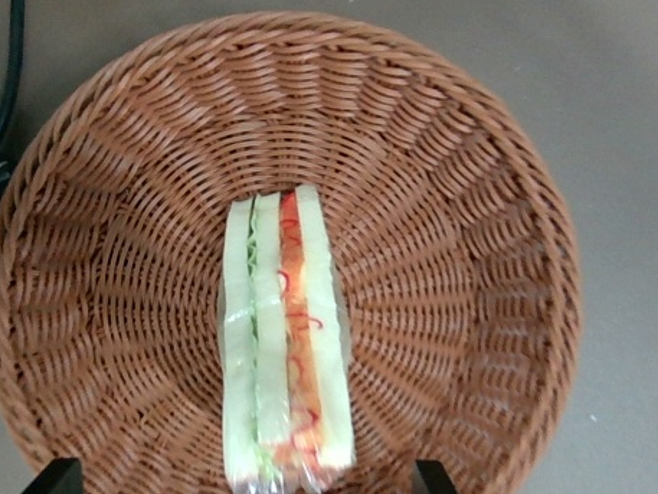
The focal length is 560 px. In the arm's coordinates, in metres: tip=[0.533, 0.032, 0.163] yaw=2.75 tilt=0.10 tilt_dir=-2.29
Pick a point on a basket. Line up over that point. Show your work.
Basket: pixel (117, 223)
Going straight down, the gripper lands at: (256, 421)
Error right in the picture ≈ -0.076 m
Error up in the picture ≈ 0.078 m
Picture right, in the arm's axes = (cos(yaw), sin(yaw)) = (cos(2.75), sin(2.75)) = (-0.924, 0.382)
Picture up, in the arm's axes = (-sin(yaw), cos(yaw)) = (-0.382, -0.924)
Move = error right × picture right + error up × picture up = -0.076 × (-0.924, 0.382) + 0.078 × (-0.382, -0.924) = (0.040, -0.101) m
Goal = tip + move = (0.533, 0.032) + (0.040, -0.101) = (0.573, -0.069) m
Length of the move = √(0.040² + (-0.101)²) = 0.109 m
Lined up before the move (within 0.02 m)? 0.109 ≥ 0.02, so no
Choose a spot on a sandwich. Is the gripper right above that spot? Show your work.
Sandwich: pixel (285, 346)
Going straight down, the gripper lands at: (256, 421)
Error right in the picture ≈ 0.012 m
Error up in the picture ≈ 0.023 m
Picture right, in the arm's axes = (cos(yaw), sin(yaw)) = (cos(2.75), sin(2.75)) = (-0.924, 0.382)
Picture up, in the arm's axes = (-sin(yaw), cos(yaw)) = (-0.382, -0.924)
Move = error right × picture right + error up × picture up = 0.012 × (-0.924, 0.382) + 0.023 × (-0.382, -0.924) = (-0.020, -0.017) m
Goal = tip + move = (0.533, 0.032) + (-0.020, -0.017) = (0.513, 0.015) m
Length of the move = √((-0.020)² + (-0.017)²) = 0.026 m
Lined up (within 0.02 m)? 0.026 ≥ 0.02, so no
